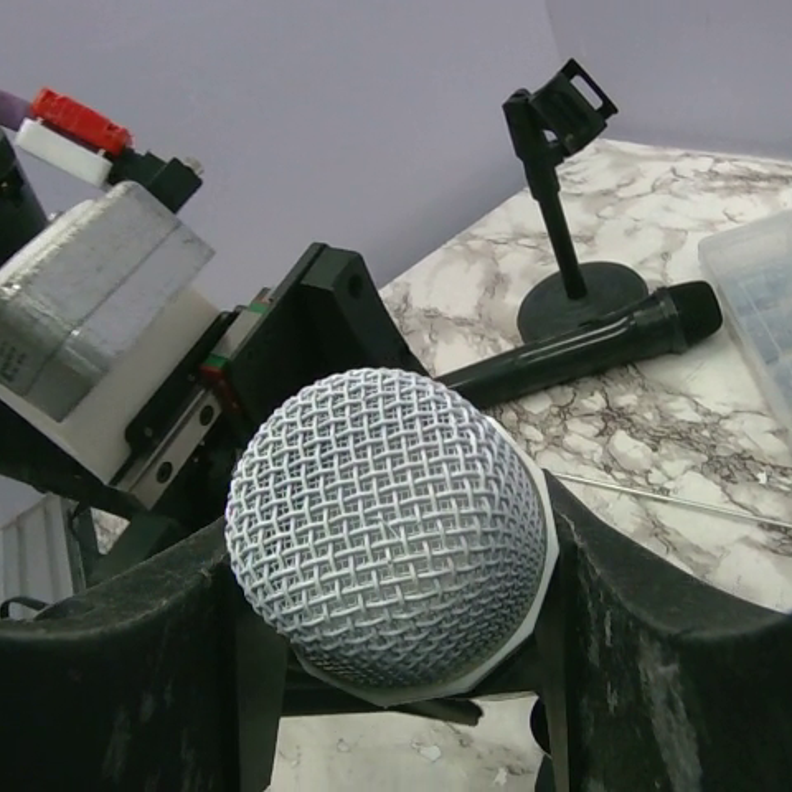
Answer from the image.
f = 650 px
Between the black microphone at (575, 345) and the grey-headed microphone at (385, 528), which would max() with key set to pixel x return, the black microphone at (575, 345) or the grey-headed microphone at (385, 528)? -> The black microphone.
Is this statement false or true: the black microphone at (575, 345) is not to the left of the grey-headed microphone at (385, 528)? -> True.
